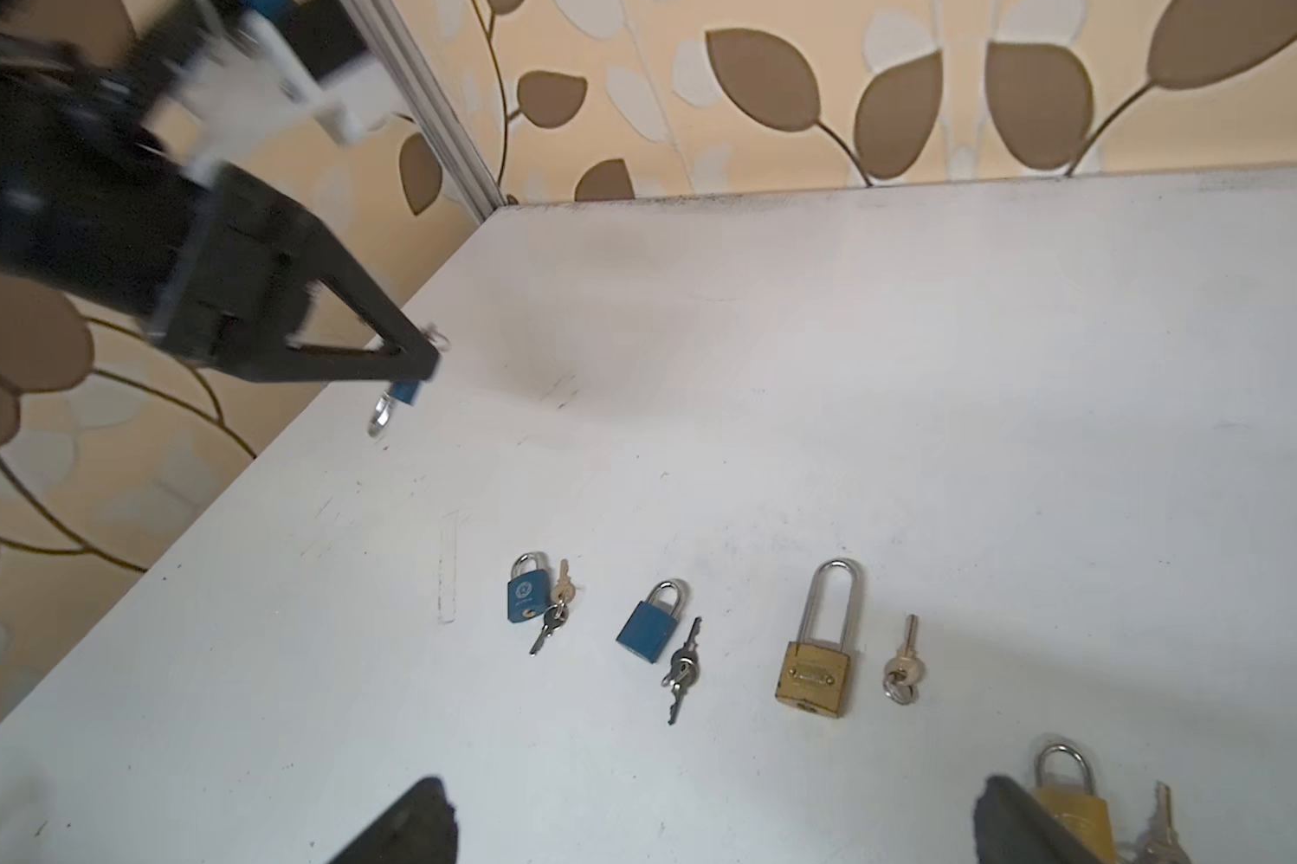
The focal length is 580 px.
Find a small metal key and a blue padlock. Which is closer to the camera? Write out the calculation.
Small metal key: pixel (905, 670), depth ≈ 26.3 cm
Blue padlock: pixel (651, 623), depth ≈ 31.1 cm
Compare the depths: 26.3 < 31.1
Closer to the camera: small metal key
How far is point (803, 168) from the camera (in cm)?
55.9
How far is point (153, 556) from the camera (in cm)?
56.3
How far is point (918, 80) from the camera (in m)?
0.464
